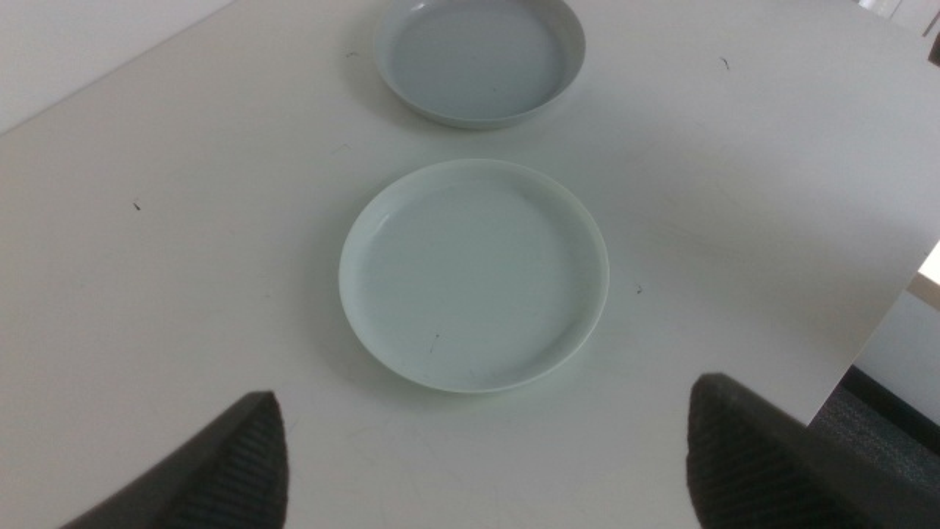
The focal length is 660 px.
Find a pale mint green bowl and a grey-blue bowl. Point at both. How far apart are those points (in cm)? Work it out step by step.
Pale mint green bowl: at (473, 274), depth ≈ 48.9 cm
Grey-blue bowl: at (478, 56), depth ≈ 63.2 cm
Difference across the image ≈ 20.4 cm
Depth difference = 63.2 - 48.9 = 14.3 cm
Total distance = √(difference across the image² + depth difference²) = √(20.4² + 14.3²) = 24.9 cm
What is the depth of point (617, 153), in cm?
55.5
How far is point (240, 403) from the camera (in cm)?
11.2
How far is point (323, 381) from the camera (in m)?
0.448
